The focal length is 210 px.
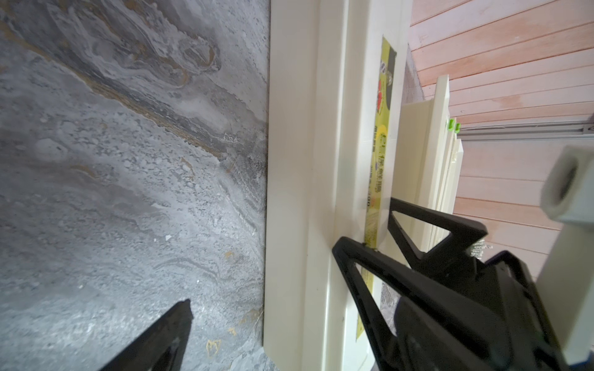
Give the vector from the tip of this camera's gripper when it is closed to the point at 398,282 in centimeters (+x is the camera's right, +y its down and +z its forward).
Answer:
(5.8, -0.3, 1.8)

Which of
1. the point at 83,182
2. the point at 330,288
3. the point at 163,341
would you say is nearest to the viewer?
the point at 163,341

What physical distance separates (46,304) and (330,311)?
0.532ft

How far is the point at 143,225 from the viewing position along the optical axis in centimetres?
12.9

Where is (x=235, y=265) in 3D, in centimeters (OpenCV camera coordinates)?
(-4.8, 6.1, 18.1)

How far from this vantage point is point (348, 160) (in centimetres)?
13.7

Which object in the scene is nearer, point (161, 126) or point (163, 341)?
point (163, 341)

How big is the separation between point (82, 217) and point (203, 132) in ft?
0.26

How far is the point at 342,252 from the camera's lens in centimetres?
13.4

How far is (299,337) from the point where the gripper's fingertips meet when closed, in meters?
0.11

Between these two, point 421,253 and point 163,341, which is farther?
point 421,253

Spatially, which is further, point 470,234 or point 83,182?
point 470,234

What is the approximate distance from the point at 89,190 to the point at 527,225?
0.94 m

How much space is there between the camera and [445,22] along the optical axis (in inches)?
16.36

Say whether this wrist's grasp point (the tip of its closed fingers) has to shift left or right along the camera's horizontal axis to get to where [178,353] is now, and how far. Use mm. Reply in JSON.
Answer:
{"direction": "left", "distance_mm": 46}

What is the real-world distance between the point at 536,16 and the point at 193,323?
0.68 meters

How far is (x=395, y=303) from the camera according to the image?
542 mm

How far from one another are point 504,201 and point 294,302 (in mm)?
810

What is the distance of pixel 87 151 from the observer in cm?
10.7

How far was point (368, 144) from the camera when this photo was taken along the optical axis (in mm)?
141

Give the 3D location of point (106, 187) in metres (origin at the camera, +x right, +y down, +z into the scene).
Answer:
(-0.102, -0.002, 0.115)

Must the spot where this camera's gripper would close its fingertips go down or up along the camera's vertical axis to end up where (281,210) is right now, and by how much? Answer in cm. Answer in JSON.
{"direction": "up", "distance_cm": 3.3}

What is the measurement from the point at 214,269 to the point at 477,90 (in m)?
0.75

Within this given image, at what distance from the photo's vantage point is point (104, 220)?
11.5cm

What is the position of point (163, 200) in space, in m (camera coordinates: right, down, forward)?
(-0.083, 0.006, 0.135)

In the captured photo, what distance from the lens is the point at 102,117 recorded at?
11.0cm

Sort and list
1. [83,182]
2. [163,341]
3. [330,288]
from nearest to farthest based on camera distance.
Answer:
[163,341] < [83,182] < [330,288]
